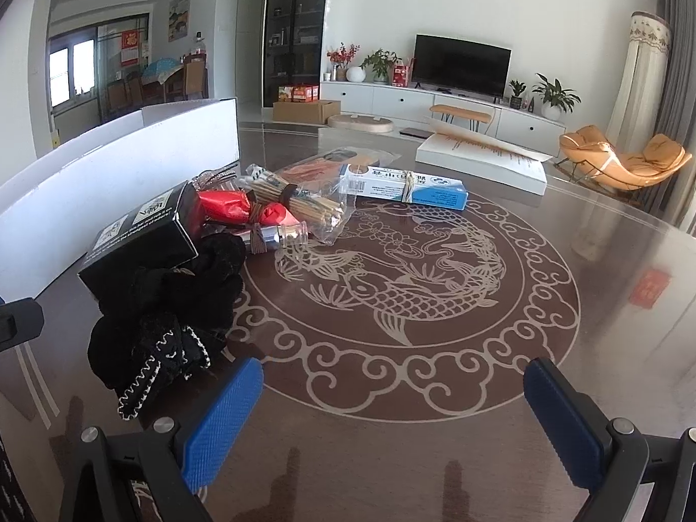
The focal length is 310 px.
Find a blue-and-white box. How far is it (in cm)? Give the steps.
Position in the image: (359, 180)
Edge pixels: (339, 176), (467, 195)
Size in the image = sqrt((467 - 339)^2 + (195 - 176)^2) = 129 px
Real size ≈ 13.9 cm
Distance from the camera = focal length * real size / size in the image = 310 * 13.9 / 129 = 33.4 cm
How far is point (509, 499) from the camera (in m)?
0.111
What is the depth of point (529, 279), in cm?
24.9
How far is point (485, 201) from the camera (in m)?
0.367
